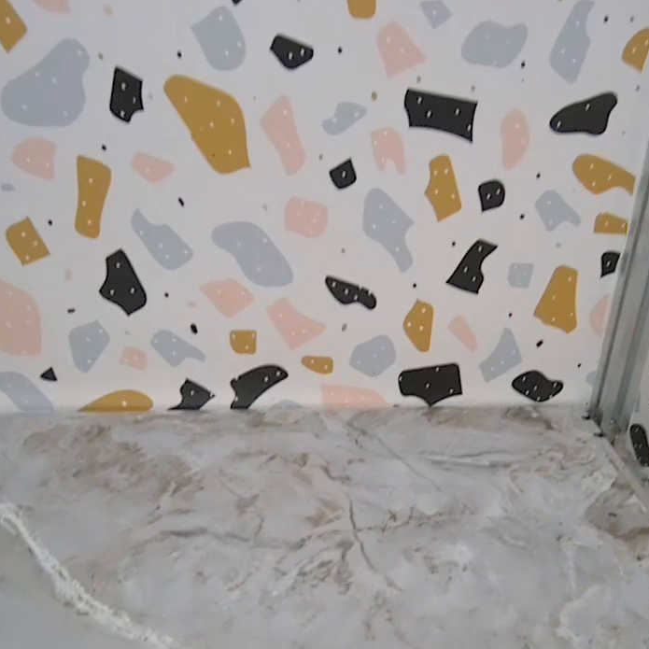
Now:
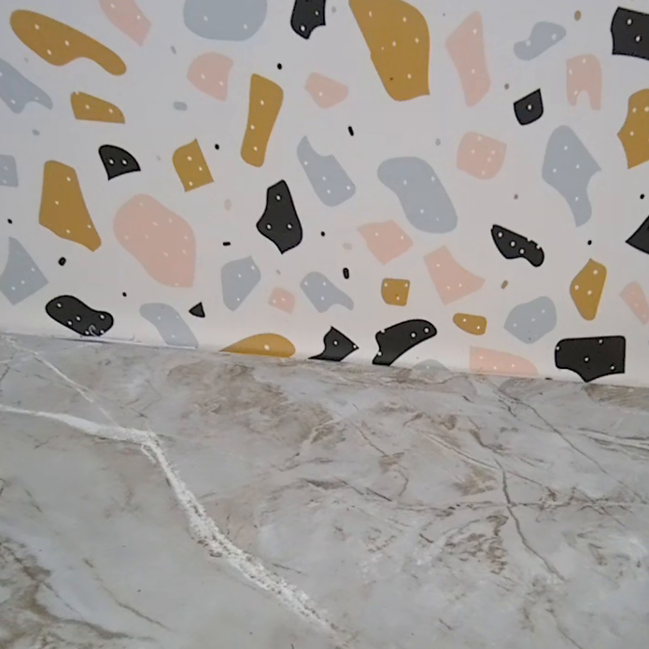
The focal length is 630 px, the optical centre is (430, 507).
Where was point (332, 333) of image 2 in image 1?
[188, 384]
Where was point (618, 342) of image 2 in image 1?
[452, 368]
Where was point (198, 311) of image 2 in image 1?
[49, 376]
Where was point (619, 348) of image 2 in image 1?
[454, 374]
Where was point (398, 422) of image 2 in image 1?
[253, 466]
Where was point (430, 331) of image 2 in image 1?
[281, 374]
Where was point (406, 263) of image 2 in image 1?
[250, 316]
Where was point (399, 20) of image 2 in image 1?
[213, 104]
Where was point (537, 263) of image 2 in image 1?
[371, 307]
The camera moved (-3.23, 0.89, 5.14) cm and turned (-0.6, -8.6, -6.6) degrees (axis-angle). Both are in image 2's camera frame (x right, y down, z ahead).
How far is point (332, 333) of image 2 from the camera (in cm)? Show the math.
In image 1: (188, 384)
Lens distortion: small, but non-square pixels can throw off triangulation
Estimated depth ≈ 49.3 cm
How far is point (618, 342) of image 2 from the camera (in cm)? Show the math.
In image 1: (452, 368)
Lens distortion: small, but non-square pixels can throw off triangulation
Estimated depth ≈ 49.4 cm
